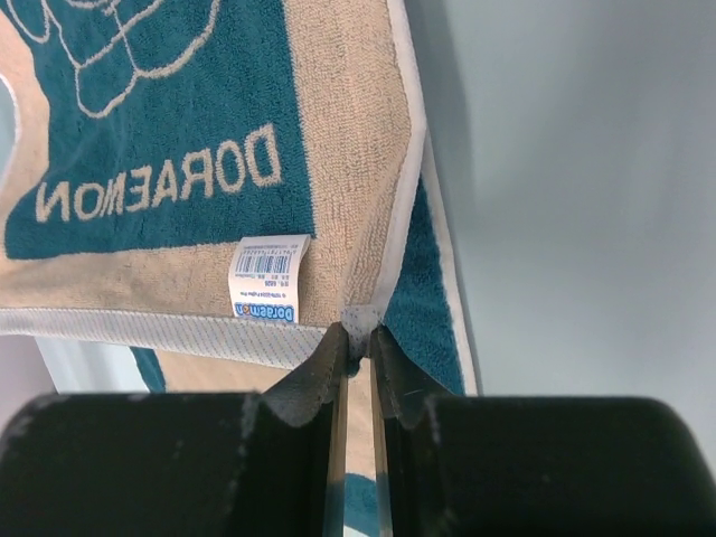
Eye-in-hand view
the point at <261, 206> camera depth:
8.5 in
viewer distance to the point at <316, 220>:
7.8 in
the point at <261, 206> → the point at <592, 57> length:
6.0 in
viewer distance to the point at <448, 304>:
7.5 in
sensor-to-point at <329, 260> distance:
7.6 in
